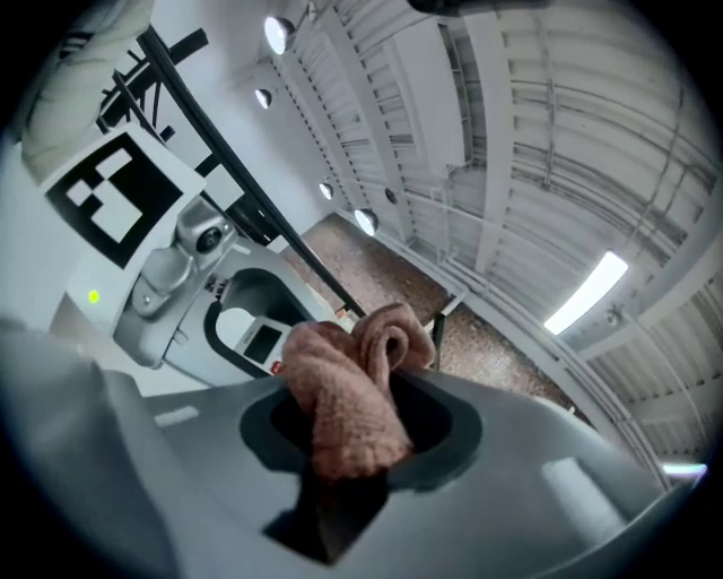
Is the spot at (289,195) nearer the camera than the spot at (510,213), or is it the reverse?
the spot at (510,213)

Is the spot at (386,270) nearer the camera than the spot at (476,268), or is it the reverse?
the spot at (476,268)

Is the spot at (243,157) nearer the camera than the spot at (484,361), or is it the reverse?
the spot at (484,361)

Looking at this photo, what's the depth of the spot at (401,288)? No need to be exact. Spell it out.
eleven feet

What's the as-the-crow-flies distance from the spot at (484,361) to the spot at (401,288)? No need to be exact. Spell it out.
six feet

